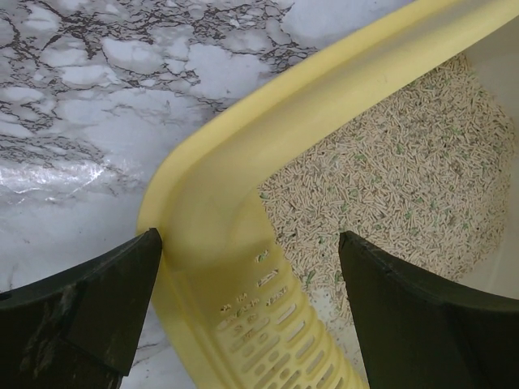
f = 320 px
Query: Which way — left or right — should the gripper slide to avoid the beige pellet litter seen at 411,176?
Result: Left.
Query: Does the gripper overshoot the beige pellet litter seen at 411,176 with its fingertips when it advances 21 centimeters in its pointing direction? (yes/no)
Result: Yes.
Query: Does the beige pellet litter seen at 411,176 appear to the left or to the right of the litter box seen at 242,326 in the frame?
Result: Right.
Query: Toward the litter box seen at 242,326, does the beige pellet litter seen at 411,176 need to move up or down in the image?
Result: Down.
